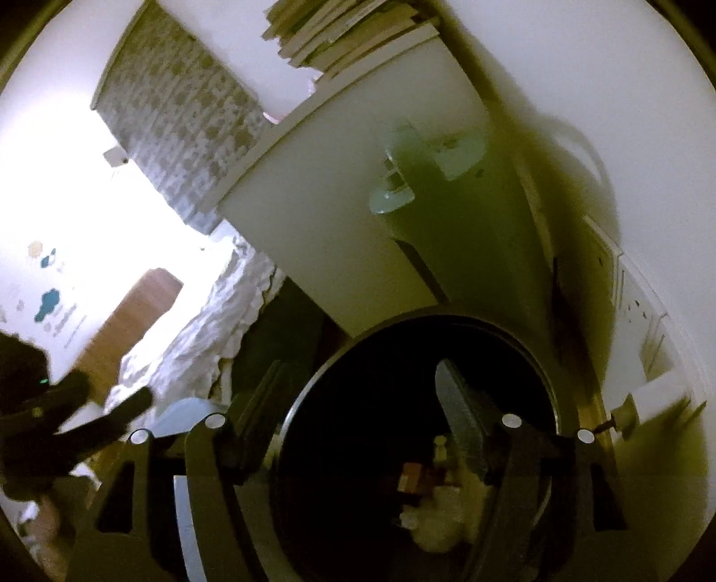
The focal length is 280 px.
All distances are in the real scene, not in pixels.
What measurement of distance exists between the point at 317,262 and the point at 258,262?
52.8 cm

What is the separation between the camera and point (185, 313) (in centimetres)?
182.7

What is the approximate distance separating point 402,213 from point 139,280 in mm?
2981

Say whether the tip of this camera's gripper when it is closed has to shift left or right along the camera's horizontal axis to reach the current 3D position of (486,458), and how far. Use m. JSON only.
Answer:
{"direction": "right", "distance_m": 0.034}

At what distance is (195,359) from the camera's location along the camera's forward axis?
709mm

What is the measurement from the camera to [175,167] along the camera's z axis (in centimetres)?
166.1

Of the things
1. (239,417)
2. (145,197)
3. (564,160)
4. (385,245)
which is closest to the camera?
(239,417)

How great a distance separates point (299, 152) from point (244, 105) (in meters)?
1.46

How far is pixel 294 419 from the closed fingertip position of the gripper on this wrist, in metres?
0.19

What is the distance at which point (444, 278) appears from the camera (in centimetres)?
34.5

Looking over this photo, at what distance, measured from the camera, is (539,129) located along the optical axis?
0.26 meters

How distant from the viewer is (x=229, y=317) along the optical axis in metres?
0.84

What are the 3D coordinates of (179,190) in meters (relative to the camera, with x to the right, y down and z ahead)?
(-1.489, -0.884, 1.802)

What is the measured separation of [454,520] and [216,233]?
2396mm

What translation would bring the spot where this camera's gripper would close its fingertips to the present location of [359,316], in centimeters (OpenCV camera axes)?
(-0.5, 1.0, 59.7)

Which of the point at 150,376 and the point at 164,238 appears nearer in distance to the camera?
the point at 150,376

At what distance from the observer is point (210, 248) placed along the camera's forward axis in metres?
2.20

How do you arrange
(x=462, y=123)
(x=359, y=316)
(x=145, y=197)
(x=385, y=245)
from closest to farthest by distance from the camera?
(x=462, y=123)
(x=385, y=245)
(x=359, y=316)
(x=145, y=197)

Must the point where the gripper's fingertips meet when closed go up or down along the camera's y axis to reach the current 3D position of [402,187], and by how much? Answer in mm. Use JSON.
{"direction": "up", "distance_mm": 164}

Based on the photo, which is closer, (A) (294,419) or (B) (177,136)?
(A) (294,419)

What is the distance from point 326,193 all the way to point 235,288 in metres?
0.61

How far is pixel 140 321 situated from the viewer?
6.710 ft

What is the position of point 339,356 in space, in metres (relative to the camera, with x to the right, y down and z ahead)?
(-0.023, 0.063, 0.300)

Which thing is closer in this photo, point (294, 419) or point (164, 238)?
point (294, 419)

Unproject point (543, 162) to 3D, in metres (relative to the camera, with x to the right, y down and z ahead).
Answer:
(0.273, -0.204, 0.313)

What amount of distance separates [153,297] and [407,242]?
2.89 metres

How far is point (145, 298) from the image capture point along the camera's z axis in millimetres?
2163
